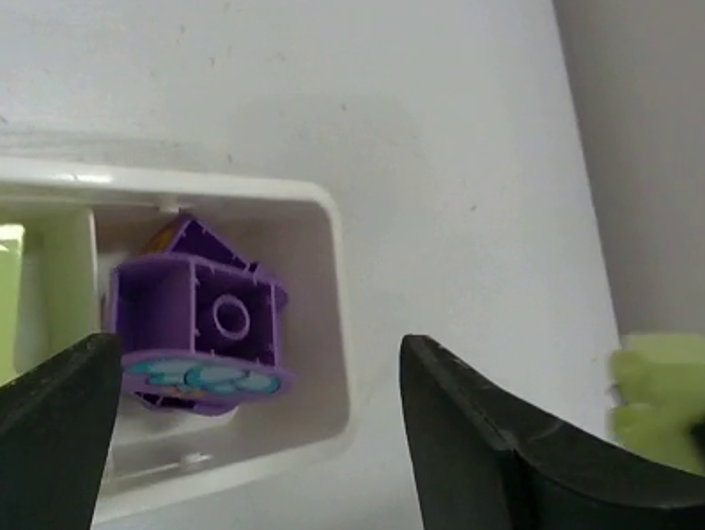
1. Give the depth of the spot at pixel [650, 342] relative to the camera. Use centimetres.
19 cm
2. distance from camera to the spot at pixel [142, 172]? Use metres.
0.20 m
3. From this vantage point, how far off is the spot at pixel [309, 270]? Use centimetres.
27 cm
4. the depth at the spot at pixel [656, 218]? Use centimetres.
60 cm
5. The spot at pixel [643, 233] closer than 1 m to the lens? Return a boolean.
True
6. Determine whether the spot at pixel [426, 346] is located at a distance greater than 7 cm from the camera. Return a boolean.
True
